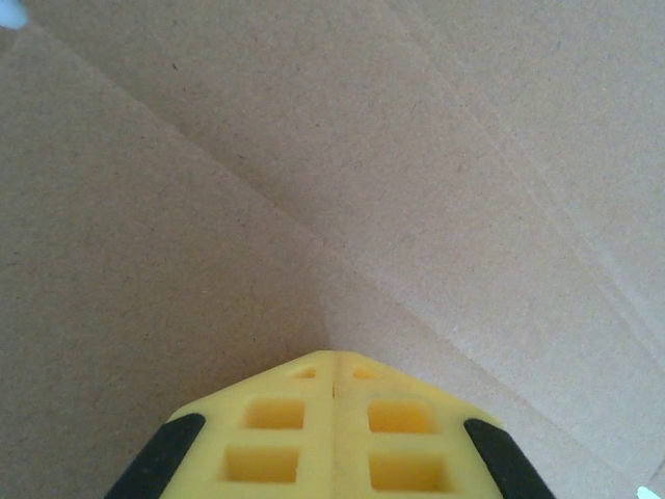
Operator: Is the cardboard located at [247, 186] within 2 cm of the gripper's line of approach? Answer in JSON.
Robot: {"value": false}
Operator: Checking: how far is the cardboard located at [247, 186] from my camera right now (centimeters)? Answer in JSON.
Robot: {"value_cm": 8}
